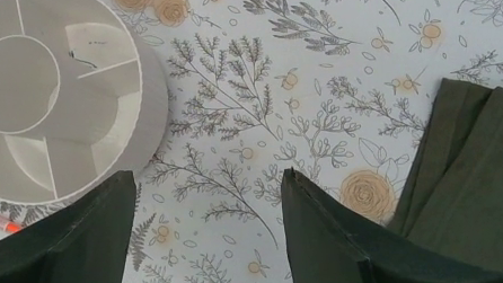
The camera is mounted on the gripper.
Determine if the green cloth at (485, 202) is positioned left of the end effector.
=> No
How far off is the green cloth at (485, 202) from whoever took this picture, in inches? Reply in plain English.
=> The distance from the camera to the green cloth at (485, 202) comes out to 11.7 inches.
